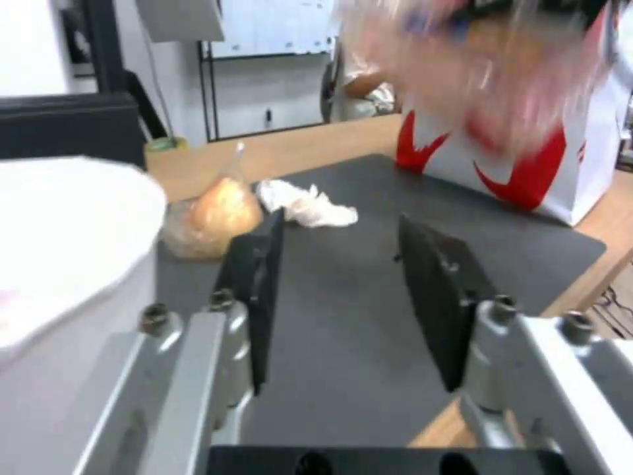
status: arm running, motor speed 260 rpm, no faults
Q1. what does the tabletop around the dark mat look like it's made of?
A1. light wood

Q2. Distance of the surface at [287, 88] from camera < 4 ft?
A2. No

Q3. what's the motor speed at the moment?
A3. 260 rpm

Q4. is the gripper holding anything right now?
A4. no, nothing between the jaws

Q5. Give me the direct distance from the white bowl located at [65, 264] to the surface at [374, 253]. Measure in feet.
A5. 1.0 ft

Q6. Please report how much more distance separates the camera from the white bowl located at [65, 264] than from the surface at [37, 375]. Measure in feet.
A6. 0.4 ft

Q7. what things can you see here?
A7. white container, tied plastic bag with something round, crumpled white tissue, dark mat, red and white bag, table

